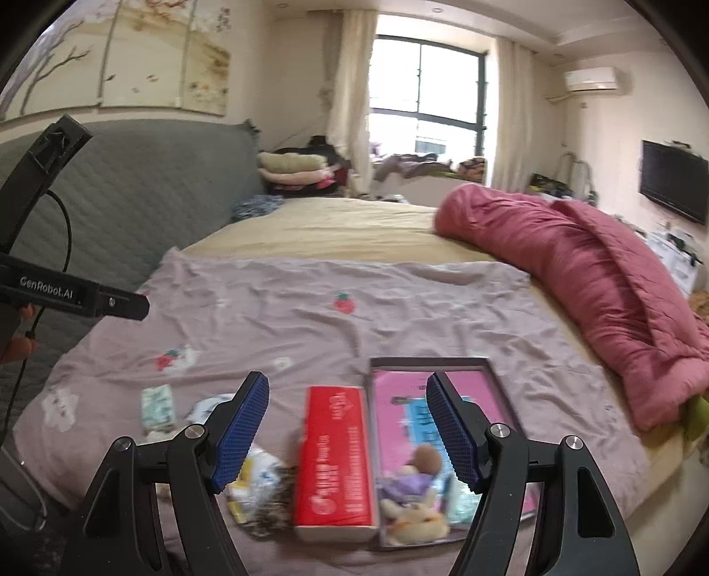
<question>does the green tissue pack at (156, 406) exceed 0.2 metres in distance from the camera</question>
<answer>yes</answer>
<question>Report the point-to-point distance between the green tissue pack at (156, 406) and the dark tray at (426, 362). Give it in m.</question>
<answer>Just about 0.458 metres.</answer>
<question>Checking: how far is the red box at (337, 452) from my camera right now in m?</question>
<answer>Roughly 0.248 metres.</answer>
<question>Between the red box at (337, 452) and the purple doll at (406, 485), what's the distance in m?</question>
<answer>approx 0.092 metres</answer>
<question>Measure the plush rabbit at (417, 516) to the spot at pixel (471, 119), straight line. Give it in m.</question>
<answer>The distance is about 4.129 metres.</answer>
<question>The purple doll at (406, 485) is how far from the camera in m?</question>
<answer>Estimated at 0.252 metres.</answer>
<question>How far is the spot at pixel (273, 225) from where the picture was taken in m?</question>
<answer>Roughly 1.223 metres from the viewpoint.</answer>
